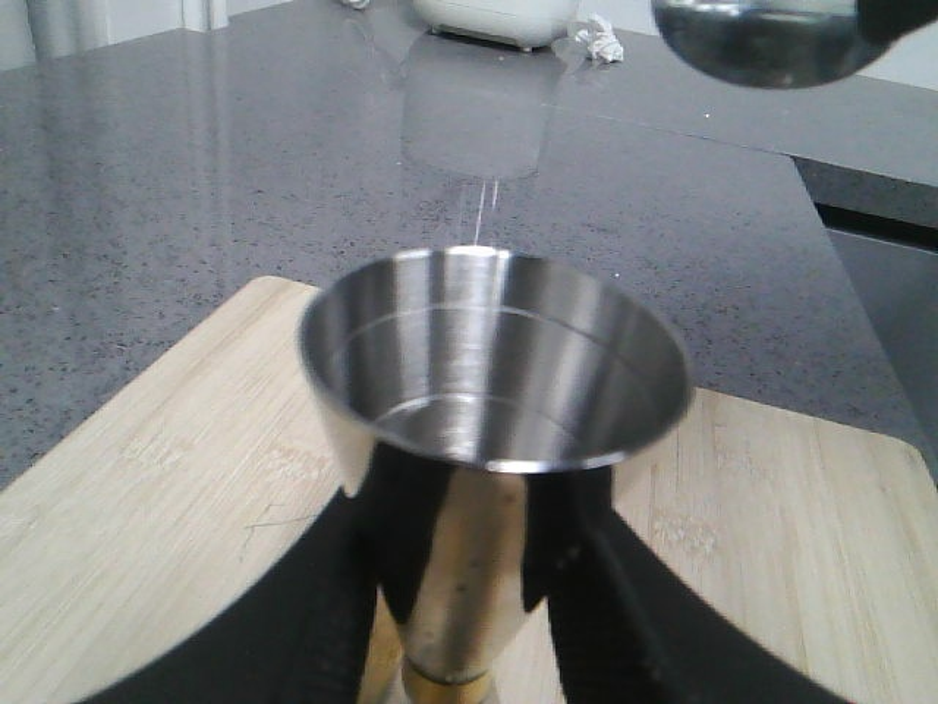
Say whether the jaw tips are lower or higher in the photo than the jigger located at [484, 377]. lower
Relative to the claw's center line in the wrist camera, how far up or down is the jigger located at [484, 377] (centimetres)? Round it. up: 2
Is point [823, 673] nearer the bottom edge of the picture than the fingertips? yes
